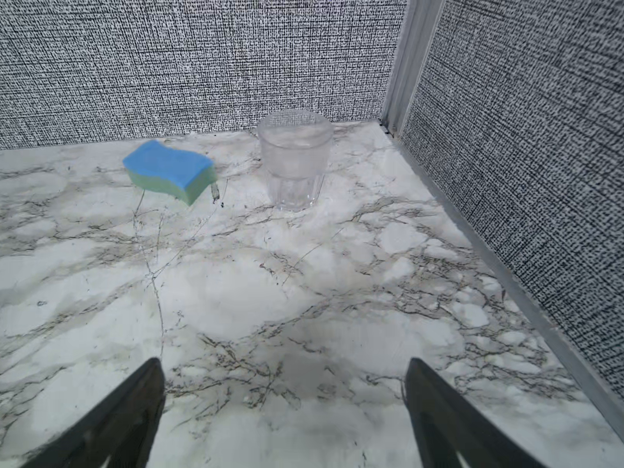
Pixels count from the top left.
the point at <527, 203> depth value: 32.6 centimeters
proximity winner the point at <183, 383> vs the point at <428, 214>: the point at <183, 383>
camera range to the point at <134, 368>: 20.2 centimeters
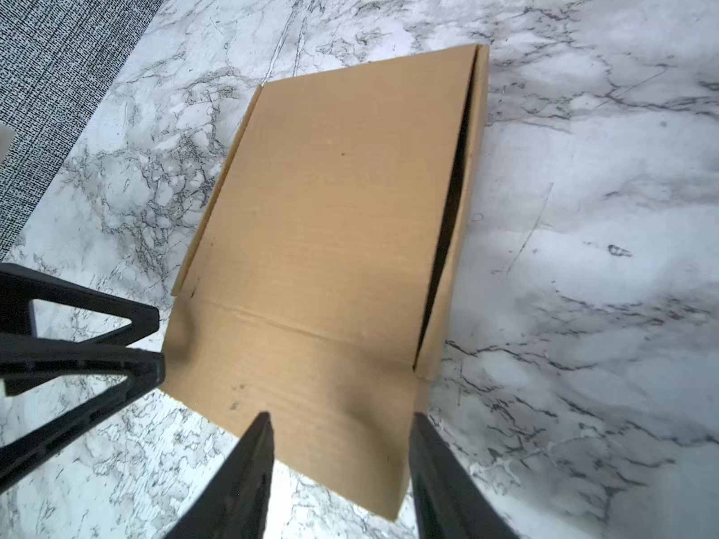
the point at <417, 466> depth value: 8.8 centimeters
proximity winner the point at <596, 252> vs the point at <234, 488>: the point at <234, 488>
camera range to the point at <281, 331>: 14.1 centimeters
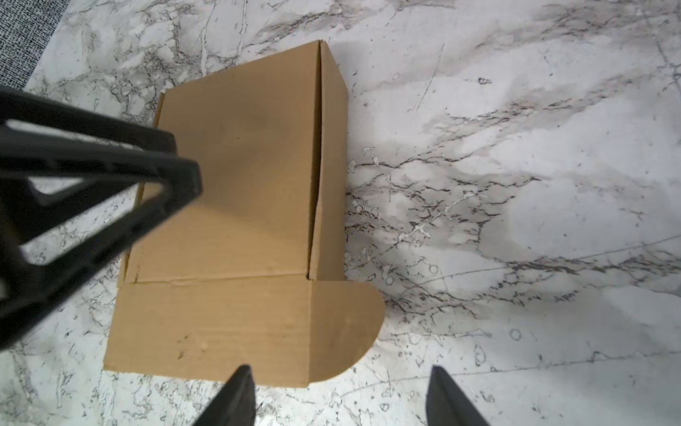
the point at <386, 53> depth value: 25.4 centimeters
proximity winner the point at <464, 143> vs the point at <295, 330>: the point at <295, 330>
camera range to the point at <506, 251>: 18.7 centimeters
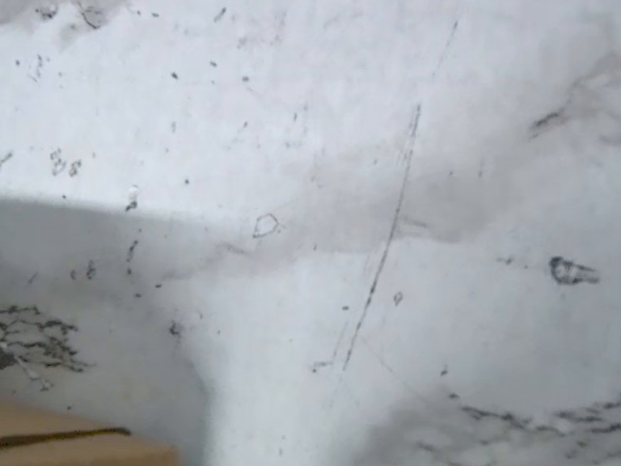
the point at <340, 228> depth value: 11.9 centimeters
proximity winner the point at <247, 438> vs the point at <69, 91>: the point at <247, 438>
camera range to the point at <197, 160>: 13.3 centimeters
